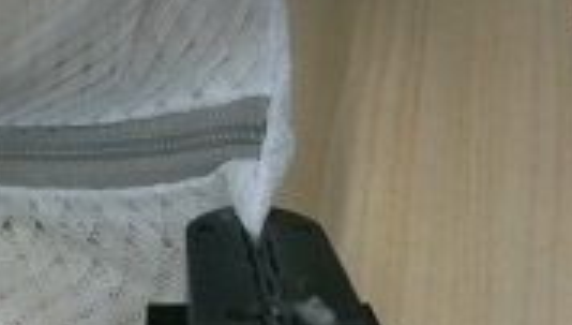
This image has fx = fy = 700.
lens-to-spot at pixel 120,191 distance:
0.13 m
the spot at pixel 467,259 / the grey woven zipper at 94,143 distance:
0.08 m
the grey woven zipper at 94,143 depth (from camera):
0.14 m
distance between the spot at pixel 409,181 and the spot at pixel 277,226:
0.06 m
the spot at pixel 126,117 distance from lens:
0.14 m
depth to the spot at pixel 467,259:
0.14 m
